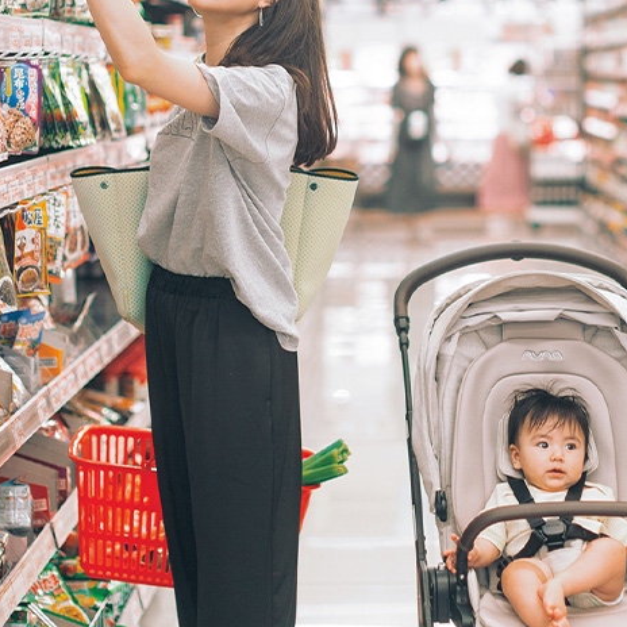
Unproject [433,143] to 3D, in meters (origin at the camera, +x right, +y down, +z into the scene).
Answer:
(1.33, -1.89, 14.60)

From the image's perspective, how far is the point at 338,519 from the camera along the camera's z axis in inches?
191

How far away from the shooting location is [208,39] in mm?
2508

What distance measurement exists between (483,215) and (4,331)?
43.9ft

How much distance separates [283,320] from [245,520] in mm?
395

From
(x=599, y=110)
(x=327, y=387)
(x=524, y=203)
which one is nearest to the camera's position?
(x=327, y=387)

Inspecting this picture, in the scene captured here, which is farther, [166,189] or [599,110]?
[599,110]

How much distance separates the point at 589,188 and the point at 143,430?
11654 mm

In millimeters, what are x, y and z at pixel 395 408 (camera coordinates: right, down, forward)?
(412, 480, 6584)

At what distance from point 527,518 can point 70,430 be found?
149 cm

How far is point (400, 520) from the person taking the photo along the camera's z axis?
4826 mm

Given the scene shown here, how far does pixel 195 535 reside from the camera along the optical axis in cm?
257

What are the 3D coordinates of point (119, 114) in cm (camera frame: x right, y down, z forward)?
(-53, -54, 365)

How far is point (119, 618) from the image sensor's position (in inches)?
141

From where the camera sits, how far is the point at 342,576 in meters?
4.27

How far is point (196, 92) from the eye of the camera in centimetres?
221

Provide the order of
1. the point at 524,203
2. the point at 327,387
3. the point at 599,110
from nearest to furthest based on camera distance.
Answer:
the point at 327,387
the point at 599,110
the point at 524,203

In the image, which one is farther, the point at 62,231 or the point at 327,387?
the point at 327,387

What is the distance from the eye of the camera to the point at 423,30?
1676cm

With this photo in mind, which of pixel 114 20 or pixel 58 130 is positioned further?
pixel 58 130

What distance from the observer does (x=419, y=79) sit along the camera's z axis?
46.0ft

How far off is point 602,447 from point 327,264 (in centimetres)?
69

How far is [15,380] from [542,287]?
1.11 metres
